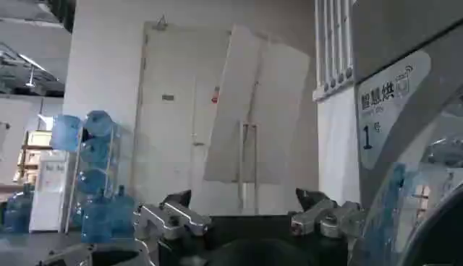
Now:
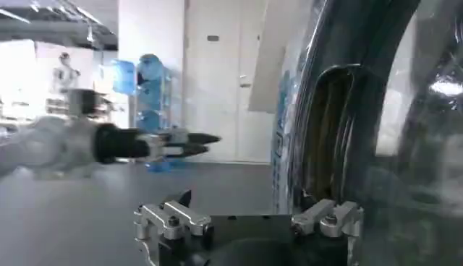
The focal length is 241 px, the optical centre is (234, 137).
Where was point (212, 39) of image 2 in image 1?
[167, 98]
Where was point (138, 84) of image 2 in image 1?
[83, 140]
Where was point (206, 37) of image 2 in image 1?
[161, 96]
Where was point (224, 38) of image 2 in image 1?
[179, 98]
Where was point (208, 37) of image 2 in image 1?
[163, 96]
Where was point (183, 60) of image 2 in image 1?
[136, 117]
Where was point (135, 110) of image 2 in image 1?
[76, 168]
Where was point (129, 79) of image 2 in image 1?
[73, 134]
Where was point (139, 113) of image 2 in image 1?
[81, 172]
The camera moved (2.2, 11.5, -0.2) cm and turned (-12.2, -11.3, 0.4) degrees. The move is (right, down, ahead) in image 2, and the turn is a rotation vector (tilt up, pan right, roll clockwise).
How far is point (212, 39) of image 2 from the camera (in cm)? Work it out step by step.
Match in image 1: (167, 98)
Lens distortion: small
Corrected for the turn = (167, 98) rotated by (12.2, 11.3, -0.4) degrees = (213, 45)
Disparity in y = 45 − 39 = 6 px, too small to triangulate
Depth ≈ 403.4 cm
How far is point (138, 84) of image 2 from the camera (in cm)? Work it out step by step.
Match in image 1: (83, 140)
Lens distortion: small
Corrected for the turn = (83, 140) rotated by (12.2, 11.3, -0.4) degrees = (140, 91)
Disparity in y = 91 − 84 = 7 px, too small to triangulate
Depth ≈ 367.9 cm
